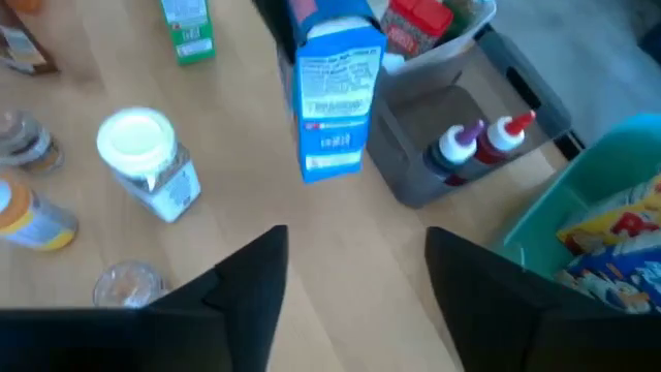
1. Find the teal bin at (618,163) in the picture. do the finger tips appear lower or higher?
Lower
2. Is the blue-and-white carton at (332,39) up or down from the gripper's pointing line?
up
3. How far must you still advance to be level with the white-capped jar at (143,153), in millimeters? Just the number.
105
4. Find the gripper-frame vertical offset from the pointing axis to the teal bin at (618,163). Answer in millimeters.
48 down
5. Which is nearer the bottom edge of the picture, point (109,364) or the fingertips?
Point (109,364)
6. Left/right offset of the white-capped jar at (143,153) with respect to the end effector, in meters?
0.127 left
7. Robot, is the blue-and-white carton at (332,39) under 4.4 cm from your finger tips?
No
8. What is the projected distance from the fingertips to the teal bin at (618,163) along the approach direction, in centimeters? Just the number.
24.1
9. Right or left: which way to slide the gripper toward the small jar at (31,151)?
left
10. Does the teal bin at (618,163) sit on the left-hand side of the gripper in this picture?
No
